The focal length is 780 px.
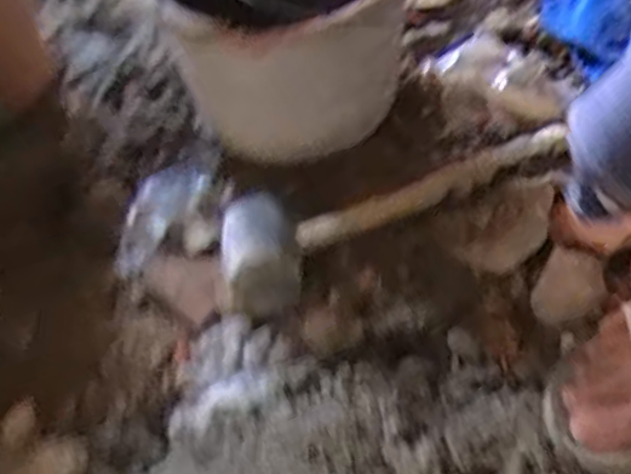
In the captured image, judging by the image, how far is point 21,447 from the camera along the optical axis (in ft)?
1.95

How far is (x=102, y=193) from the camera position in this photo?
0.72 metres

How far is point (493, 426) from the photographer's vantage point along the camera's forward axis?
0.55 meters

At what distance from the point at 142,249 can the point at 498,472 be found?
1.140 ft

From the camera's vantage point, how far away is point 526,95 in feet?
2.39

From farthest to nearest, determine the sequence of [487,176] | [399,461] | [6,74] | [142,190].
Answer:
1. [6,74]
2. [142,190]
3. [487,176]
4. [399,461]

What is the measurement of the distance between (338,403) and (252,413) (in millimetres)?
60

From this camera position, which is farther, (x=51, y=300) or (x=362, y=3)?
(x=51, y=300)

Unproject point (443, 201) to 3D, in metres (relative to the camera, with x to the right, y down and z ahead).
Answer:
(0.105, -0.029, 0.630)

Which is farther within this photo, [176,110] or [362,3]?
[176,110]

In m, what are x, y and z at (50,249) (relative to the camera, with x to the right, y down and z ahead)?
(-0.229, 0.010, 0.691)

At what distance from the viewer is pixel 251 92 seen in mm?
566

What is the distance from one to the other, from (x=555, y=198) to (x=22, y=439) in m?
0.45

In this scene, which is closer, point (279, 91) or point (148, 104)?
point (279, 91)

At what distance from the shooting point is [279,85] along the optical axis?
568mm

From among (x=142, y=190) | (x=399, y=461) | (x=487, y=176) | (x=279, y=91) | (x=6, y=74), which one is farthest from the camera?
(x=6, y=74)

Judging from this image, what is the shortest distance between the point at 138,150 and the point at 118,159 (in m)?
0.02

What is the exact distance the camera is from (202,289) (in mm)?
656

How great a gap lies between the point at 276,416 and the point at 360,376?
0.07 m

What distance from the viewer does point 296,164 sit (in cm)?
68.8

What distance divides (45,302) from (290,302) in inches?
8.94

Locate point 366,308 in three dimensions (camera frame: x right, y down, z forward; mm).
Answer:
(41, 57, 618)

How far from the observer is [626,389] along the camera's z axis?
1.676 feet
